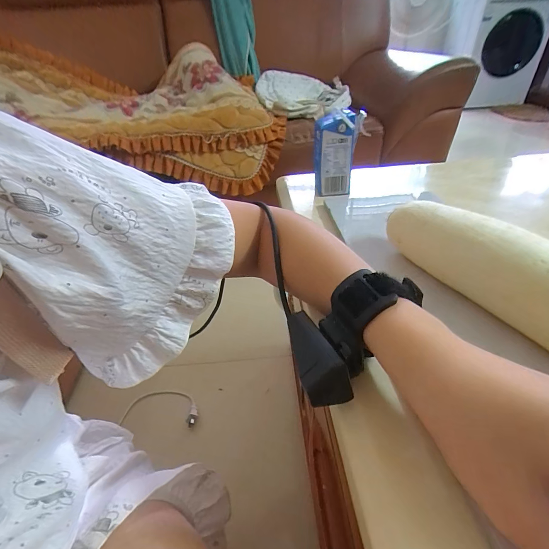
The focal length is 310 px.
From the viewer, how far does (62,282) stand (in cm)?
17.8

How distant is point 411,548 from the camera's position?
154 millimetres

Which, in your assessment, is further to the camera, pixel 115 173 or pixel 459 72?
pixel 459 72

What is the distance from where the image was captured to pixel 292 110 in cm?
113.4

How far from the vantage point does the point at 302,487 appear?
581 mm

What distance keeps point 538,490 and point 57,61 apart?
1.554m

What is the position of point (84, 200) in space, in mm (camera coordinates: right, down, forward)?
(-110, -43, 182)

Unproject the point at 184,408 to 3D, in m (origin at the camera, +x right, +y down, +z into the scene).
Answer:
(-0.202, 0.301, 0.707)

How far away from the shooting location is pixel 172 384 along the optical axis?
0.744 m

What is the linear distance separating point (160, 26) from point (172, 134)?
0.716 metres

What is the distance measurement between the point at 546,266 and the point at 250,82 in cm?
138.6

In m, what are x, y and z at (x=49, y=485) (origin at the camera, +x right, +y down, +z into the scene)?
(-0.170, 0.160, 0.239)

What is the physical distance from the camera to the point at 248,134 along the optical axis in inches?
39.71

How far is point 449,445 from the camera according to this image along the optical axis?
0.146m

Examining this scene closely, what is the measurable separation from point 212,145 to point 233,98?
0.168 meters

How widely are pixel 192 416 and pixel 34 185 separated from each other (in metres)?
0.606

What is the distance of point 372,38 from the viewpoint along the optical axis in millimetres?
1196

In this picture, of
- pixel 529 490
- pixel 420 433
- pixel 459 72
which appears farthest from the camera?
pixel 459 72

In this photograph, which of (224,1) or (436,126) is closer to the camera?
(436,126)

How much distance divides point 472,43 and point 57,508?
276.8cm

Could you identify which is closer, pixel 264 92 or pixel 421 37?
pixel 264 92

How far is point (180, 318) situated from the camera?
0.918ft

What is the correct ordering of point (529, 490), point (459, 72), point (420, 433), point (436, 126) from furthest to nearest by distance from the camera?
1. point (436, 126)
2. point (459, 72)
3. point (420, 433)
4. point (529, 490)
